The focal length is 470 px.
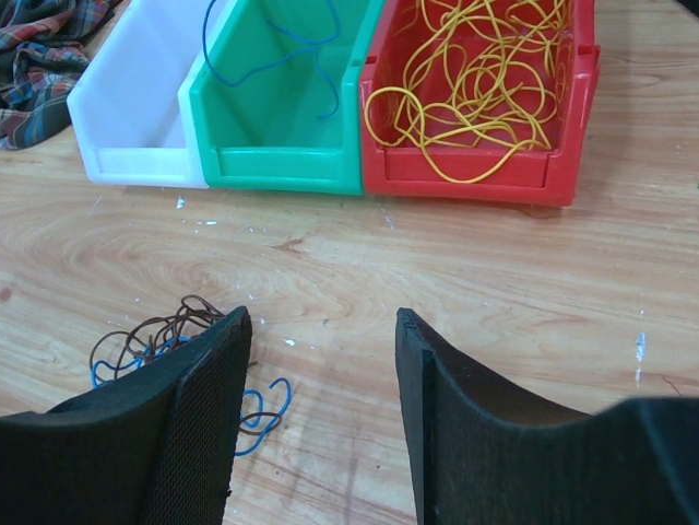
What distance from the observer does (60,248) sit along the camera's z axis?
15.70 inches

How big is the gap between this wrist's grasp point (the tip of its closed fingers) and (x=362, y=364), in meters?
0.131

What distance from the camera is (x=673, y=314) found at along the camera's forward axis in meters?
0.238

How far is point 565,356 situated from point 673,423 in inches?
9.08

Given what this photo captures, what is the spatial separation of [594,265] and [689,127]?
110 mm

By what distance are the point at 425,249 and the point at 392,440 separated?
11.5cm

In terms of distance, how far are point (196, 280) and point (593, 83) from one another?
10.79 inches

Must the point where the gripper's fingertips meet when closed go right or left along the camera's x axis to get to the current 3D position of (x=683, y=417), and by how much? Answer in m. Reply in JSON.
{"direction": "right", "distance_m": 0.032}

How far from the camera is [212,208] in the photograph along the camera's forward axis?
367 mm

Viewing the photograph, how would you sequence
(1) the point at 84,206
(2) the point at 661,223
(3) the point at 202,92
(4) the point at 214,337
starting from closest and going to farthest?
(4) the point at 214,337, (2) the point at 661,223, (3) the point at 202,92, (1) the point at 84,206

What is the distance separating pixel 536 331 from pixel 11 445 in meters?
0.249

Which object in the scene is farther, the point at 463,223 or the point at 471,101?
the point at 471,101

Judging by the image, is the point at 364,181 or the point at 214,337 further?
the point at 364,181

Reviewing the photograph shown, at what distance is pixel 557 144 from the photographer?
0.252 m

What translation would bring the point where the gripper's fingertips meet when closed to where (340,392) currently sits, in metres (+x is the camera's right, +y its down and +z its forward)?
(0.003, 0.055, 0.120)

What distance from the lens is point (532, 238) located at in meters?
0.278

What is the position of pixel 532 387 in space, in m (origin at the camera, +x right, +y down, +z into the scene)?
(0.093, 0.064, 0.241)

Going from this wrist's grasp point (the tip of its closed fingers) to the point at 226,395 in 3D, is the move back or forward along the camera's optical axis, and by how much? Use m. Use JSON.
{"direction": "back", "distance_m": 0.037}

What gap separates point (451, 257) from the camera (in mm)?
288

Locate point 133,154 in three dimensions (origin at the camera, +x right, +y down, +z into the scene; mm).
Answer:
(-166, -83, 357)

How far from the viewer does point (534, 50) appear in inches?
12.87

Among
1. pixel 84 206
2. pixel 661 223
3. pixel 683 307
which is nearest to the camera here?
pixel 683 307

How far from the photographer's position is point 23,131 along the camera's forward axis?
0.481 m

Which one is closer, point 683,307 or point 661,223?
point 683,307

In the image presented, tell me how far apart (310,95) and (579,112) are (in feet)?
0.741

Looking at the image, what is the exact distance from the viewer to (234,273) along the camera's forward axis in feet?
1.085

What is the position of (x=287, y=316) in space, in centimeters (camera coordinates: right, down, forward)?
(-4.0, 3.5, 30.2)
